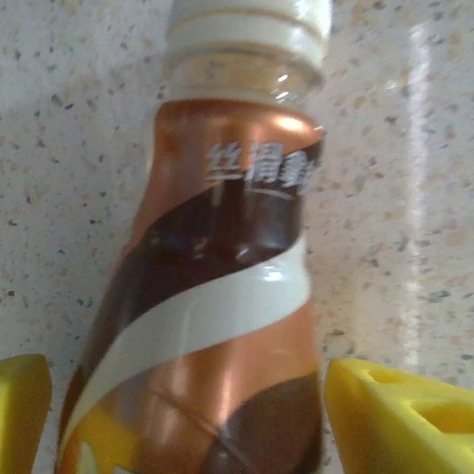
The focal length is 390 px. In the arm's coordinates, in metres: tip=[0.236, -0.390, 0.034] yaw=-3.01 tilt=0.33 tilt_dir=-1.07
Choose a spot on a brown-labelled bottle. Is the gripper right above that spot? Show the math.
Brown-labelled bottle: at (195, 380)
Going straight down, the gripper lands at: (185, 377)
Offset right in the image ≈ 0.006 m
Offset up in the image ≈ 0.016 m
Image right, in the arm's axes = (cos(yaw), sin(yaw)) = (cos(-3.01), sin(-3.01)) = (-0.991, -0.131)
Image up, in the arm's axes = (-sin(yaw), cos(yaw)) = (0.131, -0.991)
Move = offset right × image right + offset up × image up = 0.006 × (-0.991, -0.131) + 0.016 × (0.131, -0.991) = (-0.004, -0.017) m
New position = tip + move = (0.236, -0.390) + (-0.004, -0.017) = (0.232, -0.407) m
Length of the move = √((-0.004)² + (-0.017)²) = 0.017 m
Lined up (within 0.02 m)? 0.017 < 0.02, so yes
